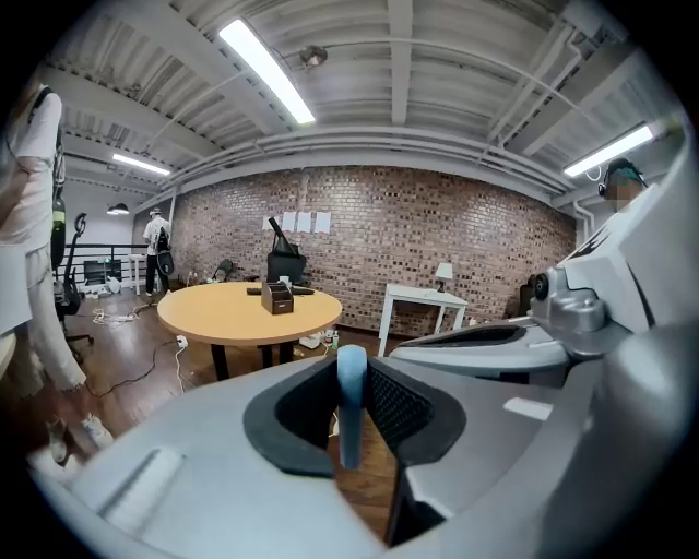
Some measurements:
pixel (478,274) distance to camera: 6.5 ft
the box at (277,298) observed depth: 2.4 ft
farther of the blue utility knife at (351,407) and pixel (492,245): pixel (492,245)
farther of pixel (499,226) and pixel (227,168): pixel (227,168)
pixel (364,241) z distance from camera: 7.3 ft
